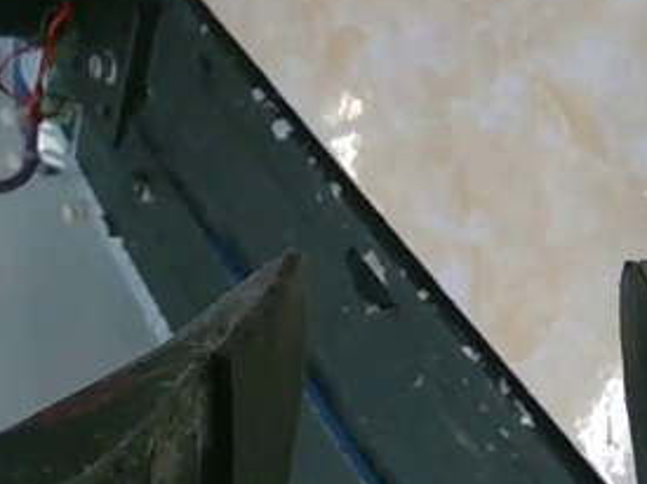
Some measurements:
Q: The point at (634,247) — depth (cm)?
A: Approximately 21.1 centimeters.
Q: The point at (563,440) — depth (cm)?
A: Approximately 23.7 centimeters.
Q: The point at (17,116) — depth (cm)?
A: Approximately 53.9 centimeters.
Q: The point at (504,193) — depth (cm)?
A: Approximately 24.4 centimeters.
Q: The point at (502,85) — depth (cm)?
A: Approximately 24.0 centimeters.
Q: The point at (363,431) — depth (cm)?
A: Approximately 30.7 centimeters.
